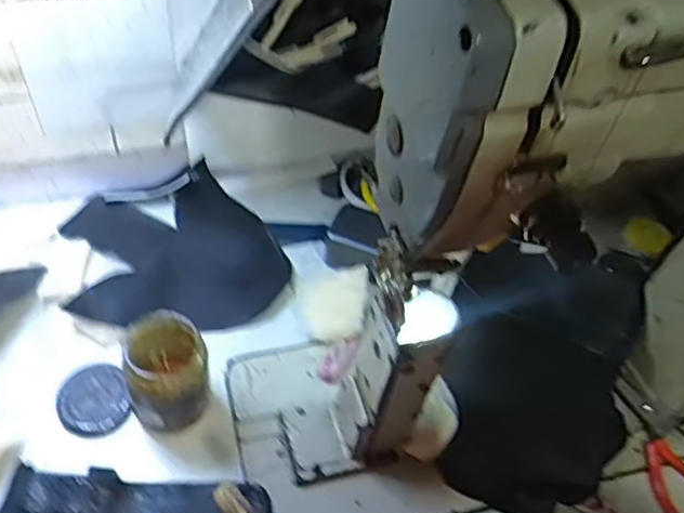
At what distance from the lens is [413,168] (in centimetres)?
30.4

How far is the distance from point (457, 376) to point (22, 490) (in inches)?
14.06

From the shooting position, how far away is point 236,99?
691mm

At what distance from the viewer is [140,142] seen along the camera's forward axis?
68.4 centimetres

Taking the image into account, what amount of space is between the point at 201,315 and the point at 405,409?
227 mm

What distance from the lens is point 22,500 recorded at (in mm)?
473

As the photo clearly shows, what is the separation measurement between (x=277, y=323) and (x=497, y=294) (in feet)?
0.685

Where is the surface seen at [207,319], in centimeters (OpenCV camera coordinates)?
(-13.0, 6.1, 60.5)

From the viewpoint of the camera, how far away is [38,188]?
68.2cm

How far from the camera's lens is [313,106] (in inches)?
27.71

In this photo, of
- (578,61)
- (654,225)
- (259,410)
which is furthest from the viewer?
(654,225)

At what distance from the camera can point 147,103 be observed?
2.127 feet

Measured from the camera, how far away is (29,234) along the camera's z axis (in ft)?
2.144

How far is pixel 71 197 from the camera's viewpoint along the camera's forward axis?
2.286 ft

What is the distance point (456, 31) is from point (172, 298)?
45.5cm

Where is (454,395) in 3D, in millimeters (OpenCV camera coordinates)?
(93, 116, 540)

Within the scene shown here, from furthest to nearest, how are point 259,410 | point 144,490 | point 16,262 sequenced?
point 16,262 → point 259,410 → point 144,490

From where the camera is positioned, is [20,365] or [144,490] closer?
[144,490]

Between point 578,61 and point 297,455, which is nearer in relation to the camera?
point 578,61

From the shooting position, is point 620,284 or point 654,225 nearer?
point 620,284

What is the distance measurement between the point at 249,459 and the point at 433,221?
12.46 inches

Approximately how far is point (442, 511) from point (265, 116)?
44.5cm

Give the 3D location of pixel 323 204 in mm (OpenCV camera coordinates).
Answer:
(-22, -60, 722)
